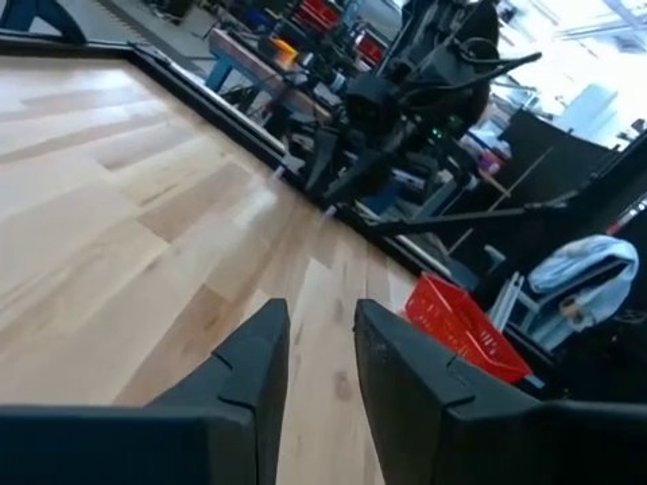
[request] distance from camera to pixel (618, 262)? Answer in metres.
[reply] approx. 2.070 metres
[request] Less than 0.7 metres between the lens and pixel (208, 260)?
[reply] yes
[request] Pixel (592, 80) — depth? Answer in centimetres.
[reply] approx. 459.3 centimetres
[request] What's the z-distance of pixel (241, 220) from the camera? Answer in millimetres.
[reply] approx. 509 millimetres
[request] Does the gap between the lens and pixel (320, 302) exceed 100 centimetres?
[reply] no
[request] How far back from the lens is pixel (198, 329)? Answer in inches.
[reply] approx. 12.7 inches
